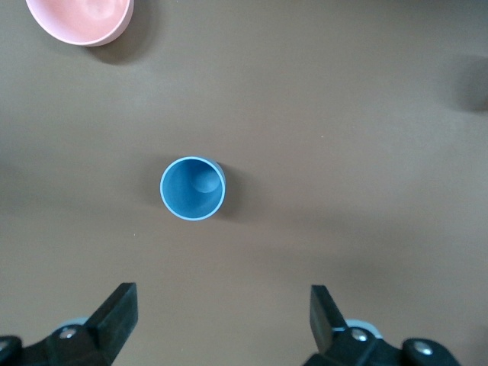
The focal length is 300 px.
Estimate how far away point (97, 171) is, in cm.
46.4
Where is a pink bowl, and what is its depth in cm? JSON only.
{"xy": [88, 23], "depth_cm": 41.5}
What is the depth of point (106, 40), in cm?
38.7
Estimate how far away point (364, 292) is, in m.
0.493
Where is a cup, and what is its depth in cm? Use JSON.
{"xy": [192, 188], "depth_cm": 46.0}
